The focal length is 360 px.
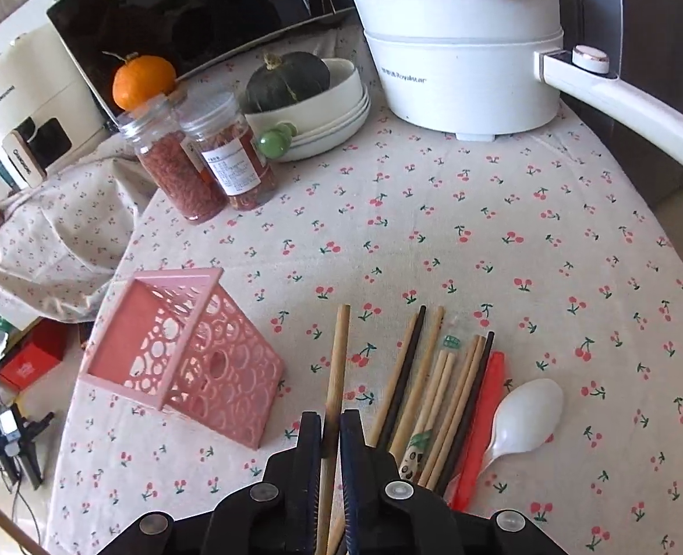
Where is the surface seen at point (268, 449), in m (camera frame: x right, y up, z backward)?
(-0.047, -0.109, -0.208)

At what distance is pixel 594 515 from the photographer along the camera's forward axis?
0.418ft

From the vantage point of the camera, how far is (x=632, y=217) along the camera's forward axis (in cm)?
24.1

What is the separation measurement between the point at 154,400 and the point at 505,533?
0.14 metres

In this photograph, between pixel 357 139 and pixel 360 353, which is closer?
pixel 360 353

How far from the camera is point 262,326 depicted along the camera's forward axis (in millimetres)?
271

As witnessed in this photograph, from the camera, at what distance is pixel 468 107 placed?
313mm

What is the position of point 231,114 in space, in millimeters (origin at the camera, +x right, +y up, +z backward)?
(-98, 153, -296)

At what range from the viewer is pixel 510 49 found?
0.25m

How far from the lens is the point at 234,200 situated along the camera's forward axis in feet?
1.19

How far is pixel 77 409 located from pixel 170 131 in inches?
11.52

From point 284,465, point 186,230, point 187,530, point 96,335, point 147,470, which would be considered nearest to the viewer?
point 187,530

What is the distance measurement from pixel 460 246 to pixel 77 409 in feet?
1.28

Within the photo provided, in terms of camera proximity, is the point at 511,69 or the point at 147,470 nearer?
the point at 147,470

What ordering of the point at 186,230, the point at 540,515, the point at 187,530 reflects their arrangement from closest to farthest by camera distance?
the point at 187,530 < the point at 540,515 < the point at 186,230

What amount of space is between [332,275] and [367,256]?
0.03 m

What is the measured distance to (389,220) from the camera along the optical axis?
0.31 metres

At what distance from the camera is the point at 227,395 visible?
185 mm

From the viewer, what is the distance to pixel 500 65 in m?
0.26

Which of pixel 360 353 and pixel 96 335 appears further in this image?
pixel 96 335

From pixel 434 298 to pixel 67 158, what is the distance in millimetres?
634

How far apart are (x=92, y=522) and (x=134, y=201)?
48.7 cm

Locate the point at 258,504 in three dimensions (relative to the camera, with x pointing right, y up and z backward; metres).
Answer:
(-0.018, -0.049, -0.065)
